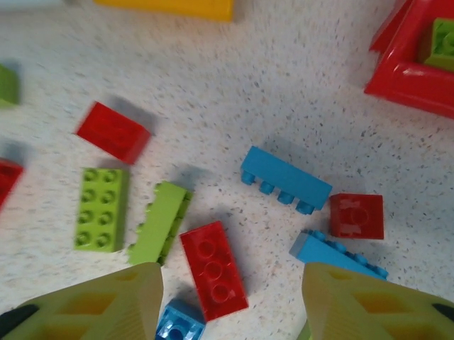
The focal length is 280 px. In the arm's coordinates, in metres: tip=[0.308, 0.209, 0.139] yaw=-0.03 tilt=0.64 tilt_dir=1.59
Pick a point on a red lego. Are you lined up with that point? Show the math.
Red lego: at (213, 271)
Going straight down, the gripper lands at: (237, 245)
Offset right in the image ~ -0.018 m
Offset up in the image ~ -0.017 m
Image right, in the arm's axes = (cos(yaw), sin(yaw)) = (cos(-0.03), sin(-0.03)) = (1.000, -0.030)
Image up, in the arm's axes = (-sin(yaw), cos(yaw)) = (0.030, 1.000)
Move = offset right * image right + offset up * image up = -0.018 * (1.000, -0.030) + (-0.017) * (0.030, 1.000) = (-0.019, -0.016) m
Target = tip + move = (0.308, 0.209) + (-0.019, -0.016) = (0.289, 0.193) m
Distance to move = sqrt((-0.019)**2 + (-0.016)**2) = 0.025 m
Lined up (within 0.02 m)? 0.025 >= 0.02, so no
